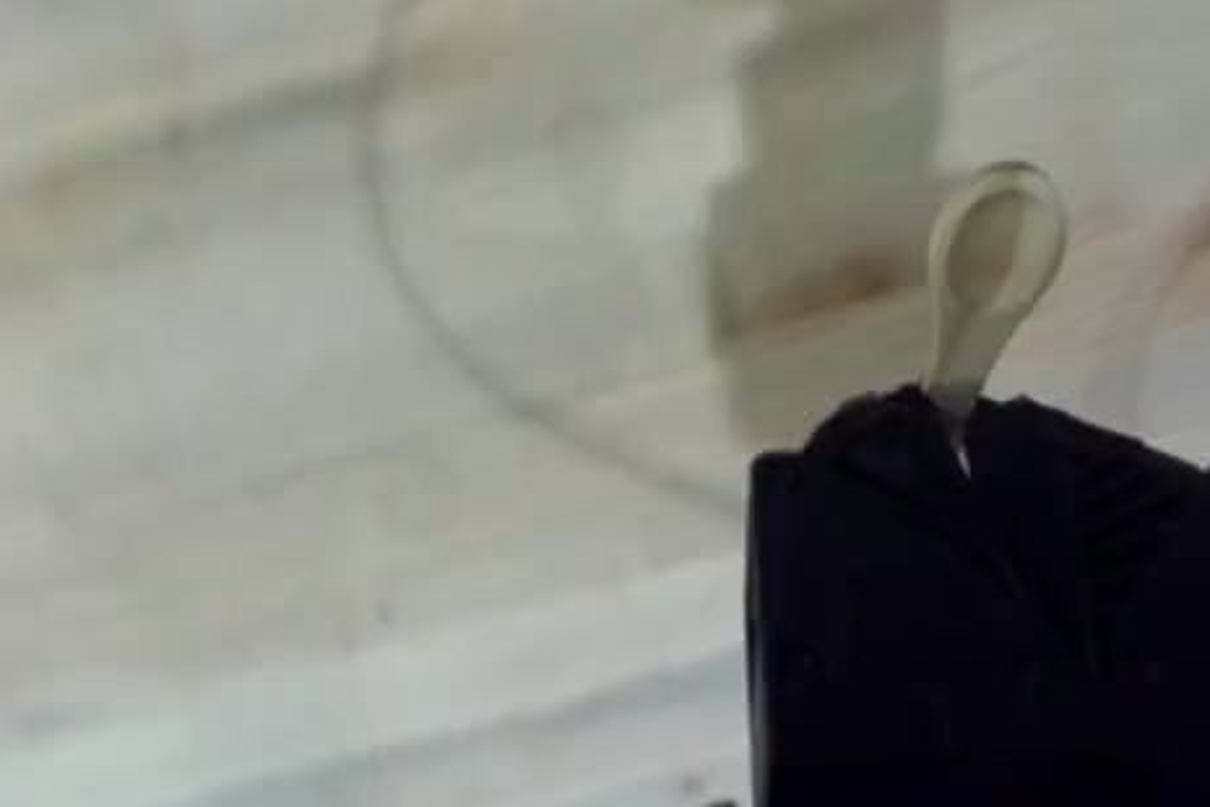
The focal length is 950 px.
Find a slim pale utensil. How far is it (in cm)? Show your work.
Pixel: (990, 261)
Opposite edges: (927, 259), (1023, 317)
Size in pixels = √((1023 - 927)² + (317 - 259)²) = 112 px
Actual size ≈ 2.3 cm
Depth = focal length × actual size / size in pixels = 950 × 2.3 / 112 = 19.5 cm
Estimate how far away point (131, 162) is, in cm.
35.7
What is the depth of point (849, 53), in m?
0.35
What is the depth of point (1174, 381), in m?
0.39
